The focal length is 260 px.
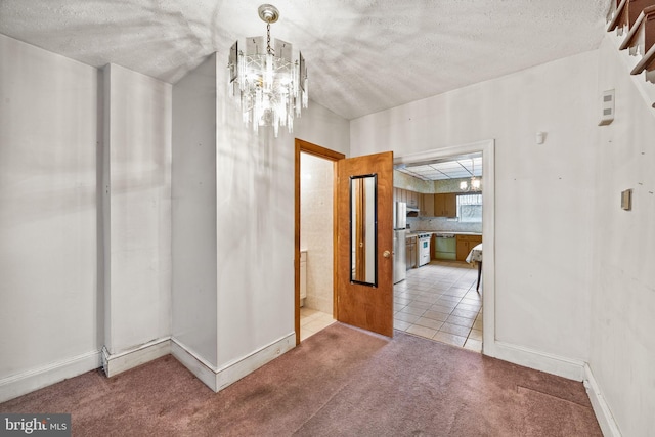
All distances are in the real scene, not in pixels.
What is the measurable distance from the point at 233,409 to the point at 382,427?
1038 mm

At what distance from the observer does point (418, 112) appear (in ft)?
9.96

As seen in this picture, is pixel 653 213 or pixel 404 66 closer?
pixel 653 213

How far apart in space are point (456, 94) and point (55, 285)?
13.4ft

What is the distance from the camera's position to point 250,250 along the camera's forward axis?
2373 mm

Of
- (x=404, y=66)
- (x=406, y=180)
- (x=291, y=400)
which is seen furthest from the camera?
(x=406, y=180)

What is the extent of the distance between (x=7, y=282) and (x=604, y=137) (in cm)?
464

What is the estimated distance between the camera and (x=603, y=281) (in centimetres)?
191

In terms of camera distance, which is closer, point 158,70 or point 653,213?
point 653,213

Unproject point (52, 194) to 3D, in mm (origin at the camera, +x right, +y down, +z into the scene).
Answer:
(-2229, -191, 2133)

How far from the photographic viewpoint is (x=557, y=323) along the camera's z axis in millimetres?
2279

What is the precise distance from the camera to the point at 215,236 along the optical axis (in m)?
2.13

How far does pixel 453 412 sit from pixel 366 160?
8.22 feet

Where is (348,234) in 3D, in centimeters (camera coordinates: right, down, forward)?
(27, 21, 337)

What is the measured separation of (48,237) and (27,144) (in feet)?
2.40

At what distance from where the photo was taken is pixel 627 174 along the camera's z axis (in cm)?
157

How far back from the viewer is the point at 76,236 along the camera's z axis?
2246mm

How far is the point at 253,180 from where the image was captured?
7.84ft

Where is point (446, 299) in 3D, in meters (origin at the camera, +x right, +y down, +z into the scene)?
(2.04, 1.38, 4.49)

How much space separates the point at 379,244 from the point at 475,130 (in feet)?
5.10

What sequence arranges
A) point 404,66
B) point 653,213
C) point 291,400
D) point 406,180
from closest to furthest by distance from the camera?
point 653,213, point 291,400, point 404,66, point 406,180

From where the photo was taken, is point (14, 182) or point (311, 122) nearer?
point (14, 182)

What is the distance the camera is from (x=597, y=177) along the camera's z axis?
6.93 ft
